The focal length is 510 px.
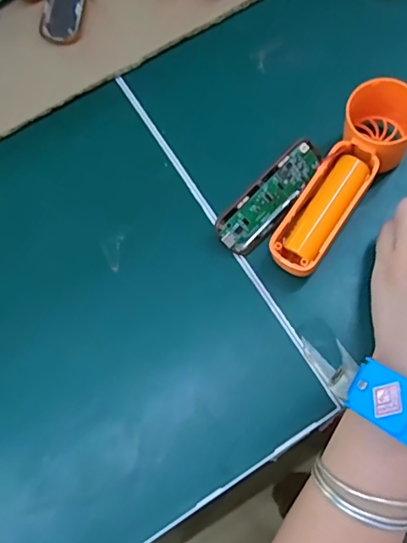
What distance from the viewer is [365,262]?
32.0 centimetres

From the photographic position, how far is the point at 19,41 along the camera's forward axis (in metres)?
0.377

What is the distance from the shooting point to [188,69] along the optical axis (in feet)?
1.195

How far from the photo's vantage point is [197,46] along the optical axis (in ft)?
1.206

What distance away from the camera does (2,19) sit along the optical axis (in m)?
0.384

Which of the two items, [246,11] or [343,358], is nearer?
[343,358]

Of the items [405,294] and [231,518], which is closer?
[405,294]

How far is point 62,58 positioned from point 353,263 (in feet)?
0.827

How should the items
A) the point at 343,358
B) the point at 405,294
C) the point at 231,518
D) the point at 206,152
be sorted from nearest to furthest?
the point at 405,294 → the point at 343,358 → the point at 206,152 → the point at 231,518

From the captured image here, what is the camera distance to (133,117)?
361 millimetres

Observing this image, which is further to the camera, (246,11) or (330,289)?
(246,11)

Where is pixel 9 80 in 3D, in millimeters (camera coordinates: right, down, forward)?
(-138, -137, 370)

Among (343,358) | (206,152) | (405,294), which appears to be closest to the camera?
(405,294)

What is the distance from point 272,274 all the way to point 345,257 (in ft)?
0.156

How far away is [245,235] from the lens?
1.040 feet

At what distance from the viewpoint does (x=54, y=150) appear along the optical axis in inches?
14.14

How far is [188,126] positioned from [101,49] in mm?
89

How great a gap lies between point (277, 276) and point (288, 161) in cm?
7.2

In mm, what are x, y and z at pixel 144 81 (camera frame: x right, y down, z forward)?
(-42, -137, 366)

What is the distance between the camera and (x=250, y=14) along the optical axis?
1.222 feet

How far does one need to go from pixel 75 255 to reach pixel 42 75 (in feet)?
0.429

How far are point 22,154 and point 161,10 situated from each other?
148 mm

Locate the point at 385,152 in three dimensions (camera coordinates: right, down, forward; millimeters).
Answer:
(108, -71, 294)
